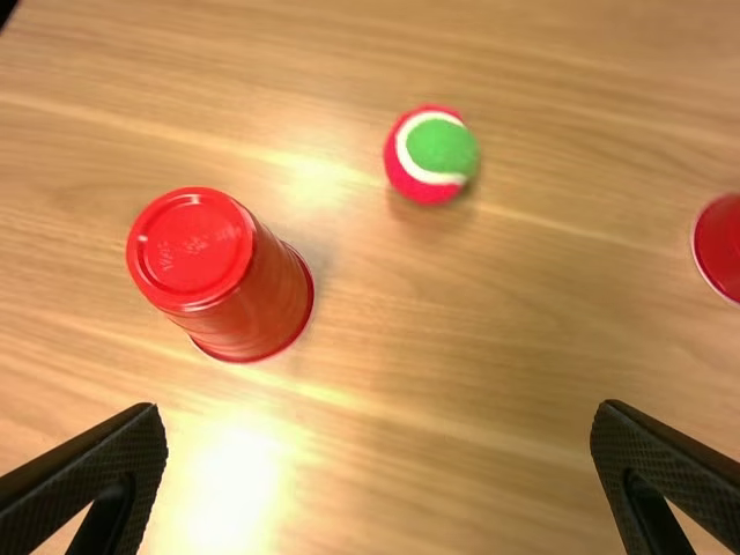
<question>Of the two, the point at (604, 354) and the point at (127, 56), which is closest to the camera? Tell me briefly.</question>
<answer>the point at (604, 354)</answer>
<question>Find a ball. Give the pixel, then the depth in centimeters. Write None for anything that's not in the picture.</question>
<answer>(430, 154), 29.4 centimeters</answer>
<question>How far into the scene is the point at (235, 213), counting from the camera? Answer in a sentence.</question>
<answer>The depth is 21.9 centimeters.</answer>
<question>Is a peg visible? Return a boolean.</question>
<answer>false</answer>
